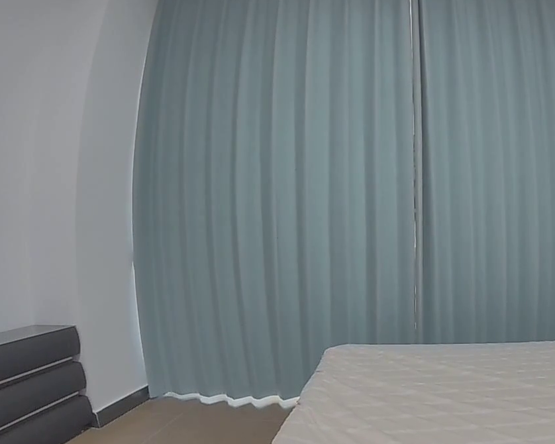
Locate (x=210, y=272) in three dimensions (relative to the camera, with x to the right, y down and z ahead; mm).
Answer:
(-388, 279, 2045)

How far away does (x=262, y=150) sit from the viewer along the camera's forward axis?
2033 mm

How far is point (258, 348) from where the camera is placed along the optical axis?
1923mm

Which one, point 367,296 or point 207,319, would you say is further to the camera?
point 207,319

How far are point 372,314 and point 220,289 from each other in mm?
876

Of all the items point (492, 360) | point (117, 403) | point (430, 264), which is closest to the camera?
point (492, 360)

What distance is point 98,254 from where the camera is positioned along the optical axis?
195.8 cm

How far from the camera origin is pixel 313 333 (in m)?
1.83

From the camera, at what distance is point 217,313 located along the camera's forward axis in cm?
201.2

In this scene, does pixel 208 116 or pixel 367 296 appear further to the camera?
pixel 208 116

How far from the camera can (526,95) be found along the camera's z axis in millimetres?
1628

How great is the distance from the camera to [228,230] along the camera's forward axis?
203.7cm

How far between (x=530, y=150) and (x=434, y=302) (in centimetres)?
102.7

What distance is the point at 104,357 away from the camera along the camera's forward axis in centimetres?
186.6

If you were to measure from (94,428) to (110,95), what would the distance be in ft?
6.01

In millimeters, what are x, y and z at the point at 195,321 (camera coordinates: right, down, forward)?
(-503, 564, 2049)

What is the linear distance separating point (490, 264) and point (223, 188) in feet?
5.08

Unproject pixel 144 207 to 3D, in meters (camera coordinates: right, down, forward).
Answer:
(-0.820, -0.106, 2.209)

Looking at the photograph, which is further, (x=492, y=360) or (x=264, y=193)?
(x=264, y=193)

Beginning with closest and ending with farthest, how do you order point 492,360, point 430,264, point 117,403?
point 492,360 < point 430,264 < point 117,403

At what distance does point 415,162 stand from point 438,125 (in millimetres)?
255

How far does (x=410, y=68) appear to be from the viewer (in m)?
1.84

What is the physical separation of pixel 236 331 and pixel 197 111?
132.1 centimetres
